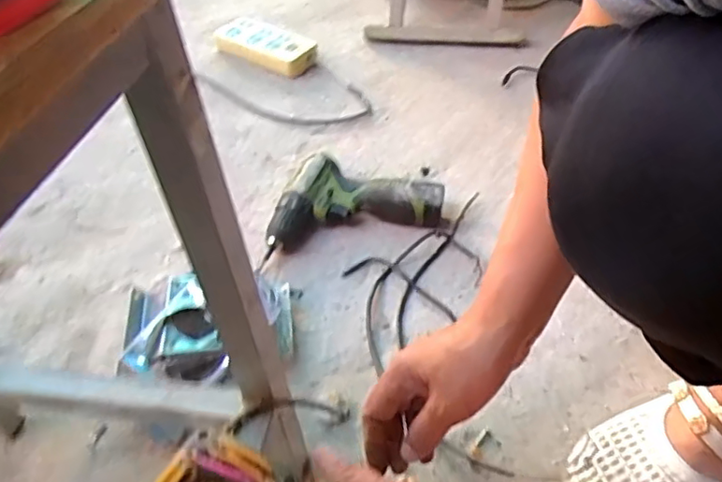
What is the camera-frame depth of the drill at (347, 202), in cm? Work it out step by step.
Opposite edges: (265, 232), (445, 190)
Physical size across the line of sight: about 23.3 cm
Size in pixels = sqrt((445 - 265)^2 + (232 - 190)^2) = 185 px
Focal length: about 590 px
Depth = focal length * physical size / size in pixels = 590 * 23.3 / 185 = 74.3 cm
